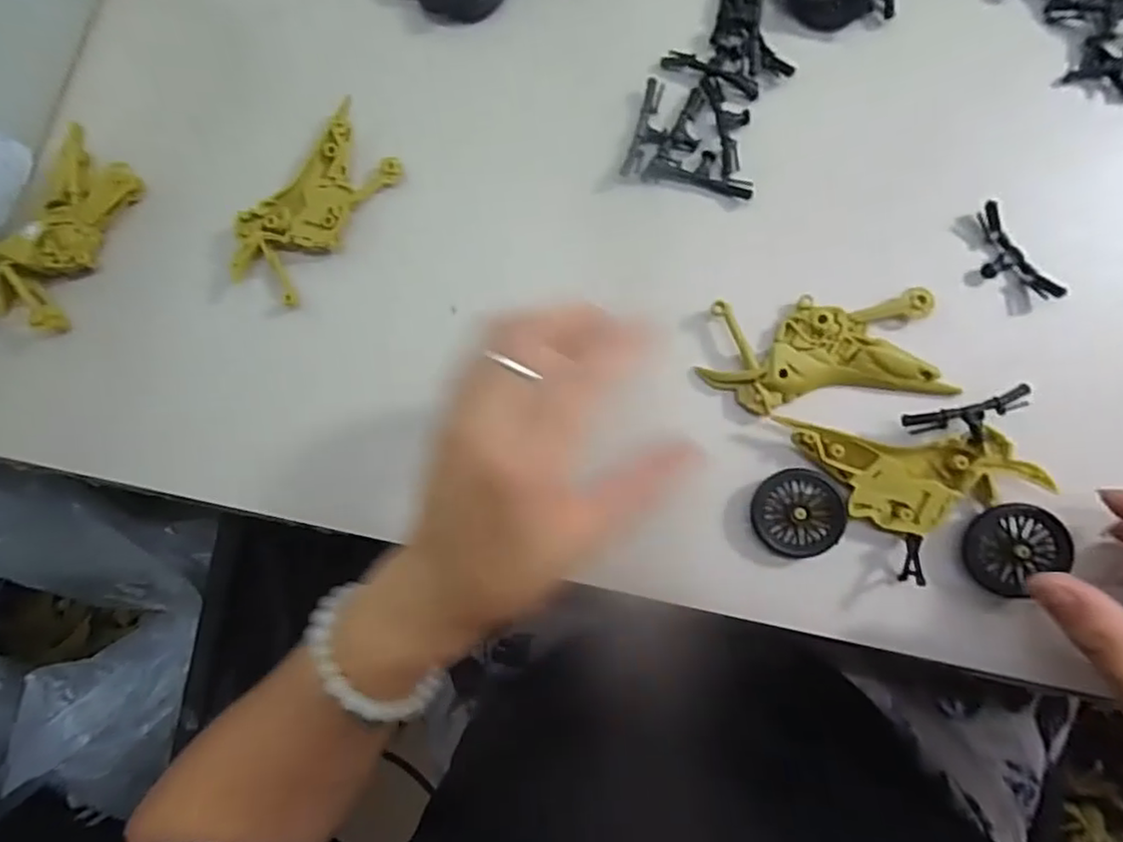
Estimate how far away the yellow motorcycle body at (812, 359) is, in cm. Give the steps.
Edge pixels: (699, 378), (928, 363)
True span ≈ 10.2 cm
Span in the image = √((928 - 699)² + (378 - 363)²) = 229 px
Focal length ≈ 630 px
Depth = focal length · true span / span in the image = 630 · 10.2 / 229 = 28.1 cm
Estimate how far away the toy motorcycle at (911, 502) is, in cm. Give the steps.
Edge pixels: (756, 490), (1057, 490)
True span ≈ 12.8 cm
Span in the image = 1057 - 756 = 301 px
Depth = focal length · true span / span in the image = 630 · 12.8 / 301 = 26.8 cm
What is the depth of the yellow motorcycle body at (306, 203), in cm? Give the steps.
Edge pixels: (352, 128), (231, 276)
True span ≈ 9.8 cm
Span in the image = √((352 - 231)² + (276 - 128)²) = 191 px
Depth = focal length · true span / span in the image = 630 · 9.8 / 191 = 32.3 cm
